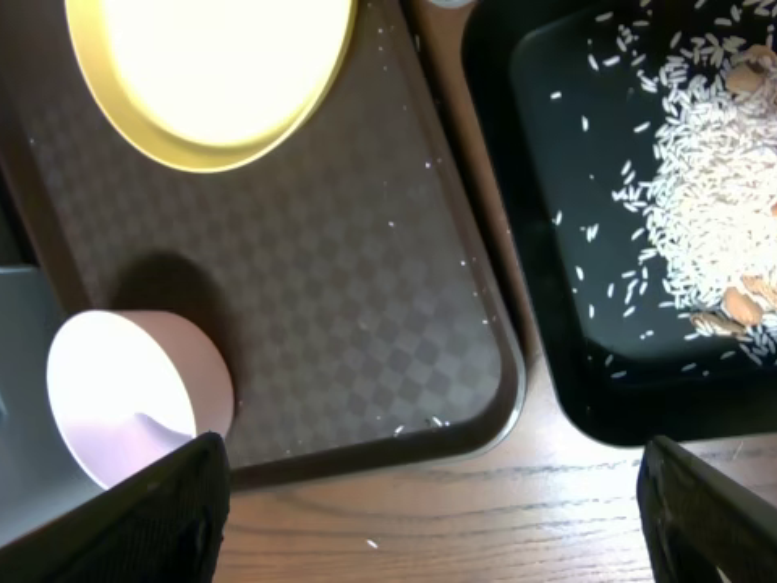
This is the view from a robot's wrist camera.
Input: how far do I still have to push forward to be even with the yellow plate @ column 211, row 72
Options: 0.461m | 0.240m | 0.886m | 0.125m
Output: 0.240m
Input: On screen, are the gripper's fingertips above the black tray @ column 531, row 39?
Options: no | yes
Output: no
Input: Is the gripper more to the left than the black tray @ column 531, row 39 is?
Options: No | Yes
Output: Yes
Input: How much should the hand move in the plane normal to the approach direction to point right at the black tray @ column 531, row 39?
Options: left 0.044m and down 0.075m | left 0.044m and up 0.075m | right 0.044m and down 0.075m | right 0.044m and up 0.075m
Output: right 0.044m and up 0.075m
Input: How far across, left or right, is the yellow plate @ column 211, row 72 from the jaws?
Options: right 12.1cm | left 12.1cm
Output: left 12.1cm
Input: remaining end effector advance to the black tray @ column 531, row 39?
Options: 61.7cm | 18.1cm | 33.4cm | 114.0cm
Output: 18.1cm
